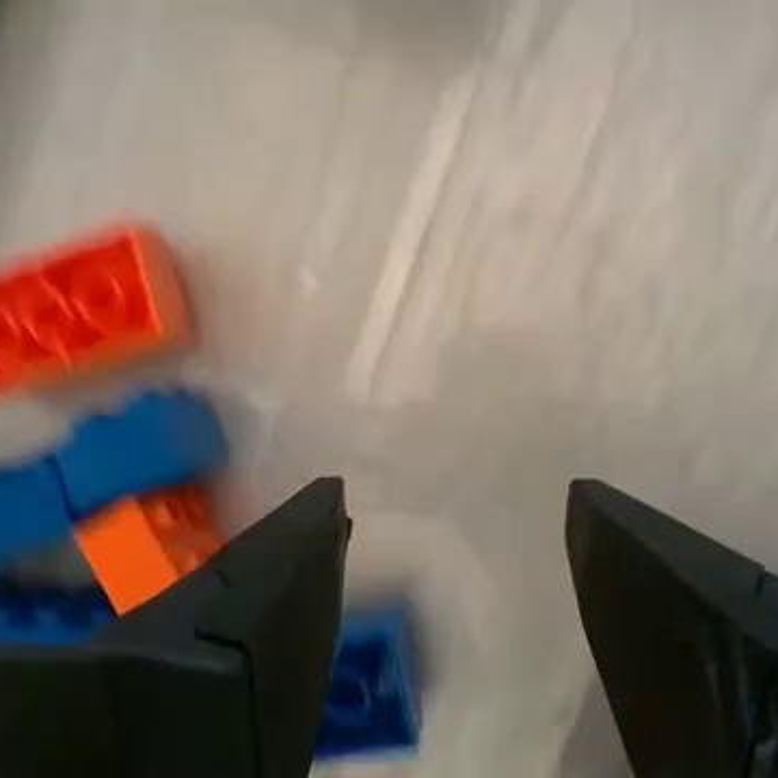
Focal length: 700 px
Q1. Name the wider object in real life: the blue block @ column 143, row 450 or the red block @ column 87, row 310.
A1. the red block

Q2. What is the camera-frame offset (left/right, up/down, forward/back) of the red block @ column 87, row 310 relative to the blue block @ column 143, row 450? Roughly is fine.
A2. left by 0.02 meters, then up by 0.04 meters, then forward by 0.01 meters

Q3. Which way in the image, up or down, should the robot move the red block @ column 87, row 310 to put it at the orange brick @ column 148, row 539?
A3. down

